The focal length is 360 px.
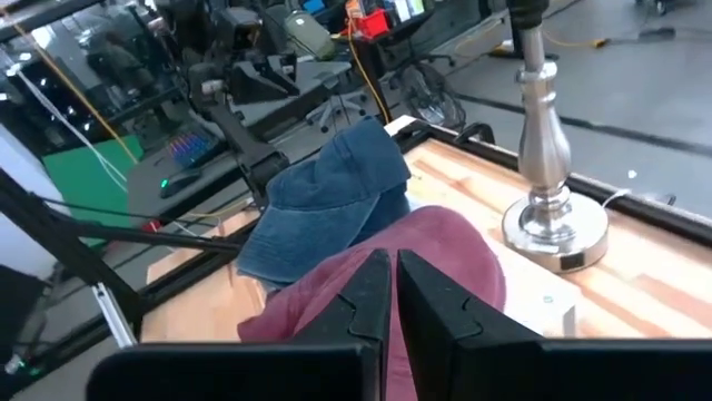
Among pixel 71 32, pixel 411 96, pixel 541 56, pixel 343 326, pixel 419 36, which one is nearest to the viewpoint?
pixel 343 326

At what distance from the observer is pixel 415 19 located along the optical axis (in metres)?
2.338

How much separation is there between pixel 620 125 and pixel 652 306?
2.035 metres

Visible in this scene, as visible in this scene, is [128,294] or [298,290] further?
[128,294]

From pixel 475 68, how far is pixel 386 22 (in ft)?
4.662

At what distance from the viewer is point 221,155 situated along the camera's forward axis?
43.51 inches

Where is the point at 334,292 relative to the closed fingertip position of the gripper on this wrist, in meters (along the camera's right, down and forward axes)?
(-0.029, 0.044, 0.135)

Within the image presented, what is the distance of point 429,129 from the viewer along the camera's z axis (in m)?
0.859

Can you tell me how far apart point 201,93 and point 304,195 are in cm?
21.3

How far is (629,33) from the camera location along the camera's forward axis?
2776 mm

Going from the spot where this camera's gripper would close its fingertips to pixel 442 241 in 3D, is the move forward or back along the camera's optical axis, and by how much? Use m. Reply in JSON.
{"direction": "forward", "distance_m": 0.185}

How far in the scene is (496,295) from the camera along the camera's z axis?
11.28 inches

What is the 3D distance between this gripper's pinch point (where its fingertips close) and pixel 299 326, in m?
0.155

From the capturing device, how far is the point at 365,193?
1.271 ft

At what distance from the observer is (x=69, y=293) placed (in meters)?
2.711

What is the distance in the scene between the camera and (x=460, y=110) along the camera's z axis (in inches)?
96.53

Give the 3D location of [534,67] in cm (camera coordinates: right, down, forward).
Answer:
(17.7, -13.6, 36.4)

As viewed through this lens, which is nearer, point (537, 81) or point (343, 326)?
point (343, 326)

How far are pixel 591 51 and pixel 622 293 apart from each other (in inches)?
121.44

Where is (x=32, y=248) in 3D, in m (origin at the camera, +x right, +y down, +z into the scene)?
(-2.703, 0.395, 2.916)

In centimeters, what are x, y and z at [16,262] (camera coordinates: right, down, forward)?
(-272.2, 48.3, 279.6)

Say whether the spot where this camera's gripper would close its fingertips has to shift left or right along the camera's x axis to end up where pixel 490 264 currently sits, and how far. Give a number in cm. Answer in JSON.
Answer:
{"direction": "right", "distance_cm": 9.6}

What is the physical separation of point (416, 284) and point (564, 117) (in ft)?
8.394

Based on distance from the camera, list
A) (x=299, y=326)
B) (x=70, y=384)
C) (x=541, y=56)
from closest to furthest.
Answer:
(x=299, y=326)
(x=541, y=56)
(x=70, y=384)

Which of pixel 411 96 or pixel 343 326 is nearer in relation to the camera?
pixel 343 326

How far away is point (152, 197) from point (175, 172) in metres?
0.123

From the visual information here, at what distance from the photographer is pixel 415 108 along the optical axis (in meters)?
2.352
